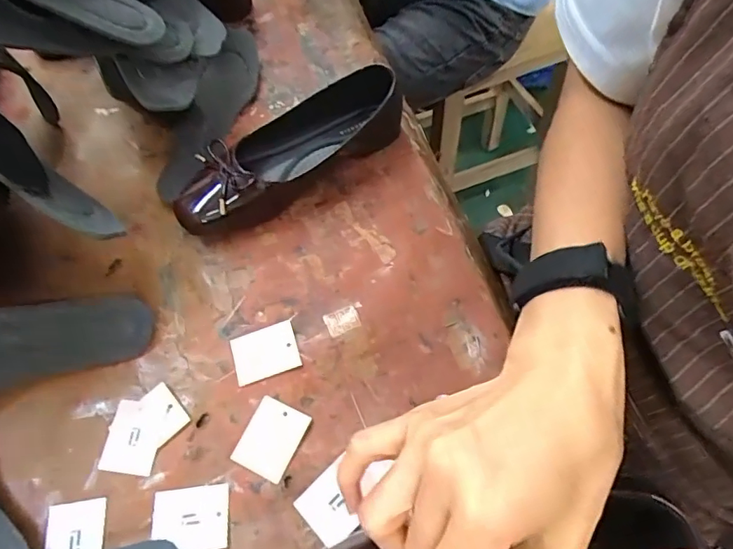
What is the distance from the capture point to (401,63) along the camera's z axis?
2.254ft

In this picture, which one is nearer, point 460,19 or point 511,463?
point 511,463

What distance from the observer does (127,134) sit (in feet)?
1.75

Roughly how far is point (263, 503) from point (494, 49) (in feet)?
2.22

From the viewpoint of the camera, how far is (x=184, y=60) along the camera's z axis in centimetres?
48.4

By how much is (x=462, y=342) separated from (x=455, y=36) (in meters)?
0.49

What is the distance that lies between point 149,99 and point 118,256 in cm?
14.2

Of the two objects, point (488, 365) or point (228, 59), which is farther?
point (228, 59)

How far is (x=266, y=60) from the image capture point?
1.931ft

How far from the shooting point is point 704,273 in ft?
0.78

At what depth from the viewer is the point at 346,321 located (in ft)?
1.34

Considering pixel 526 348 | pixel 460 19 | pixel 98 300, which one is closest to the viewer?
pixel 526 348

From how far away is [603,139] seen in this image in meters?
0.30

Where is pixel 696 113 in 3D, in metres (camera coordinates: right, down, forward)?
(0.132, -0.064, 0.203)

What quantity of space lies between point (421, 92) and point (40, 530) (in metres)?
0.67

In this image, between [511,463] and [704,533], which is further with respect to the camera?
[704,533]

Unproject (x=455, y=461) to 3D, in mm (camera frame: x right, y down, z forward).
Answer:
(34, 72, 196)

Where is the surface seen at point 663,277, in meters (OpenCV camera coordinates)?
(0.153, 0.002, 0.261)

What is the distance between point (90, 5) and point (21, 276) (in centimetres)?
23.4

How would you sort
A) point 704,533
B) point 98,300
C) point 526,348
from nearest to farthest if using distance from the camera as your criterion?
point 526,348, point 704,533, point 98,300

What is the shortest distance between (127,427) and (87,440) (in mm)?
31

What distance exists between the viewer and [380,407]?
37.8cm

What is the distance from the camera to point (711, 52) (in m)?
0.20
